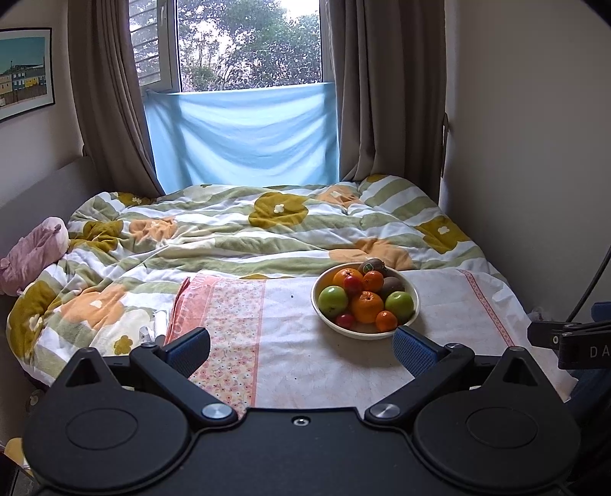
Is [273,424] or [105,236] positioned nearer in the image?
[273,424]

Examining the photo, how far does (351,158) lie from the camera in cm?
143.9

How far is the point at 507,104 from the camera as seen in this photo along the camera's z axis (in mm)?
799

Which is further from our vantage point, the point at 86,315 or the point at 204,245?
the point at 204,245

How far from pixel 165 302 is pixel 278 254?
416 mm

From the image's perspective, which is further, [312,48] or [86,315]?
[312,48]

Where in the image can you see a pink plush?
(34, 252)

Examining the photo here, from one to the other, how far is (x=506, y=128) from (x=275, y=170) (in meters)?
1.289

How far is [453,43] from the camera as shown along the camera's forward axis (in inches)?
39.53

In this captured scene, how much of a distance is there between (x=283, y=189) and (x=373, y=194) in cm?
46.9

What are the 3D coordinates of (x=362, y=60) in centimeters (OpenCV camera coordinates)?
(29.5, -98.1, 107.8)

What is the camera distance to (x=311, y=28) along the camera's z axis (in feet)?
3.953

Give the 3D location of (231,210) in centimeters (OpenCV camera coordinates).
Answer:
(-31.3, -24.8, 124.4)

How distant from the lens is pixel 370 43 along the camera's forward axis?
3.346 ft

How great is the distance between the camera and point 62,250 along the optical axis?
2.789 feet

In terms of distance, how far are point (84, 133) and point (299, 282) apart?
1.677 meters

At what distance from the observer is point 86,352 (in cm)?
7.7

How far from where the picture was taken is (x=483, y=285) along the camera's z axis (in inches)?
21.12

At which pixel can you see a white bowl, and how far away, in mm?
(382, 334), 418 mm

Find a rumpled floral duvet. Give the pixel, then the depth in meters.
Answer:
[229,237], 1.052 meters
